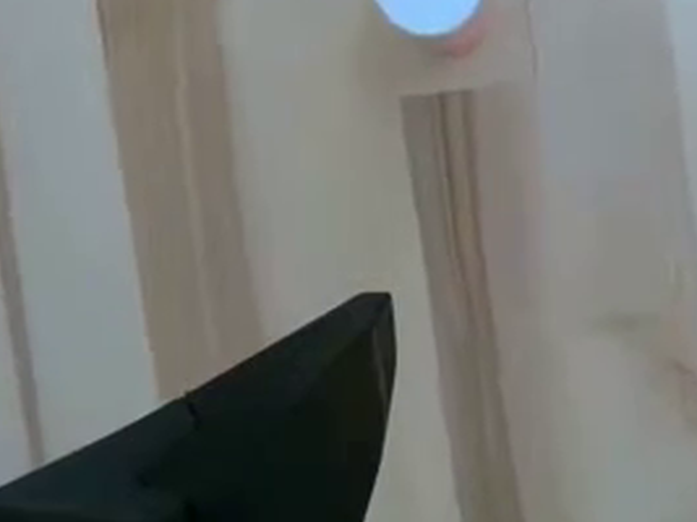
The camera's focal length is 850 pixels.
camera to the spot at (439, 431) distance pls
28.1 cm

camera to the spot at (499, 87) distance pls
26.2 cm

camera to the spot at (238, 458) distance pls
6.9 cm

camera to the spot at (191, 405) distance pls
7.8 cm

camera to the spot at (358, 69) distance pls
27.0 cm

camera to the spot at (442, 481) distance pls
28.3 cm

